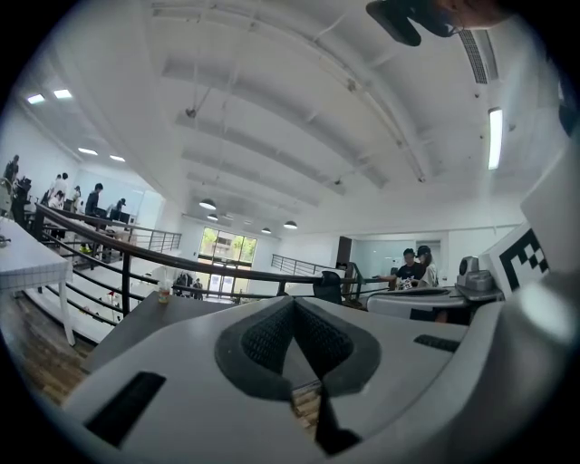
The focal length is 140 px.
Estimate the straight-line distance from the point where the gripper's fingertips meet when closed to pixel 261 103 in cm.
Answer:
286.3

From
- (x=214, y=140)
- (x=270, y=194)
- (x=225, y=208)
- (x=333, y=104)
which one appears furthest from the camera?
(x=225, y=208)

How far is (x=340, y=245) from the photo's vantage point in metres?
5.46

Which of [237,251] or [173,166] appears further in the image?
[237,251]

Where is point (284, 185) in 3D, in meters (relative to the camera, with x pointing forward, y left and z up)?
(5.140, 0.316, 1.727)

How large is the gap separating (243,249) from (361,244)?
18.857 feet

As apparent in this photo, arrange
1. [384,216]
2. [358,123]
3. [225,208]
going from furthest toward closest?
[225,208]
[384,216]
[358,123]

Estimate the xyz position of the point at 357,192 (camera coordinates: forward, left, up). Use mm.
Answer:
(4505, -2300, 1327)

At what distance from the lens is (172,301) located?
700 millimetres

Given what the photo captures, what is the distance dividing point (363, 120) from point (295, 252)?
5.63 meters

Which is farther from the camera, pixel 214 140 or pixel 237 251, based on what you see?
pixel 237 251

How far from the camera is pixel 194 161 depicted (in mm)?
3652

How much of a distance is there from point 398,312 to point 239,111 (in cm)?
348.2

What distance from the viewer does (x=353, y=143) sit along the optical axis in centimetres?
257.5

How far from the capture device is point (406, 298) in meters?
0.10

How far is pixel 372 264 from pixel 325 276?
497.9cm

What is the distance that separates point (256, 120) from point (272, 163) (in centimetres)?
150.3

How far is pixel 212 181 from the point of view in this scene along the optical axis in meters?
4.90

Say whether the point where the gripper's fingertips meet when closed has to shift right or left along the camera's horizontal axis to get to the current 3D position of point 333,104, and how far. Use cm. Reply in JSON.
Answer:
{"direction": "right", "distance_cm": 68.4}

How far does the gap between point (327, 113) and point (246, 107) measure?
1570mm

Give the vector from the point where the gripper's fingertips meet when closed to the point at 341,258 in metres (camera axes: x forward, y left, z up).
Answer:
(5.339, -2.014, -1.136)

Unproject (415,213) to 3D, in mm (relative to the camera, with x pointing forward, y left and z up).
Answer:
(2844, -3184, 431)

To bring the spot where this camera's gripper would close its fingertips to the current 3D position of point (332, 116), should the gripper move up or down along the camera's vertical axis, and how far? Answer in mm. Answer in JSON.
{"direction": "up", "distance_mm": 2154}

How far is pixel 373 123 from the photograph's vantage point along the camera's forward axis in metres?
1.93

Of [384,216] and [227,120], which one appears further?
[384,216]

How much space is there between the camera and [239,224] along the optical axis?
22.439 ft

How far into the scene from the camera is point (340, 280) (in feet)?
5.14
